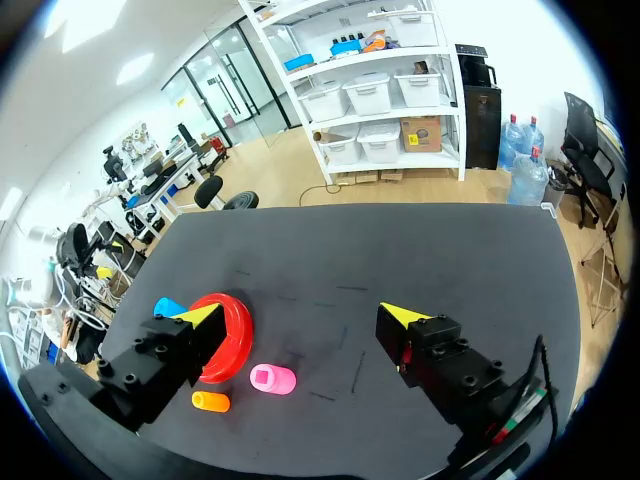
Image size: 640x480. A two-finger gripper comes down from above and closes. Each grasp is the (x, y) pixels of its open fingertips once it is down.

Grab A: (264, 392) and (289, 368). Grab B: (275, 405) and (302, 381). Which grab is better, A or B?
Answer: A

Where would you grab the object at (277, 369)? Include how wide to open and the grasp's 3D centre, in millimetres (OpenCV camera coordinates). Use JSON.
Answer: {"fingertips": [[272, 400], [279, 359]], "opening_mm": 59, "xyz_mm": [-40, 183, 217]}

